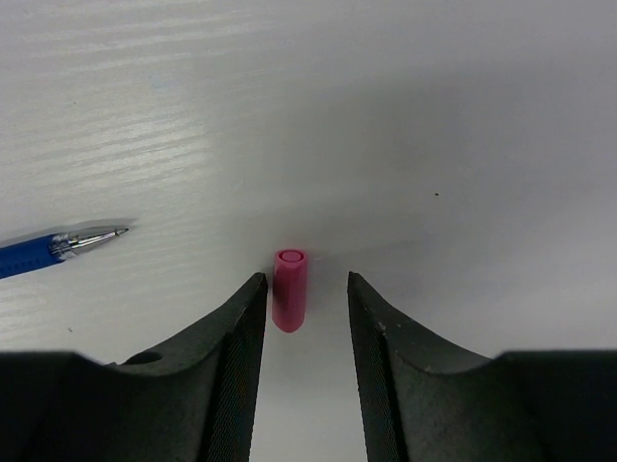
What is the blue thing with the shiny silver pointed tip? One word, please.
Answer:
Pen
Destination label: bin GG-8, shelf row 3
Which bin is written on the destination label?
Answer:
Bin GG-8
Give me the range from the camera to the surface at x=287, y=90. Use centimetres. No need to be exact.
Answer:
12cm.
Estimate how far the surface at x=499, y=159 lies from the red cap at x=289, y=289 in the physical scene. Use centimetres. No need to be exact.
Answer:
9cm.
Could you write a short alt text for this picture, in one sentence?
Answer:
Two black gripper fingers reach toward a small pinkish-red cylinder on a pale surface, with a blue pen nearby.
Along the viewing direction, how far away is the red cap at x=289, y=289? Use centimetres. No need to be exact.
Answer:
15cm.
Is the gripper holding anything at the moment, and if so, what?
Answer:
Nothing, its fingers look open
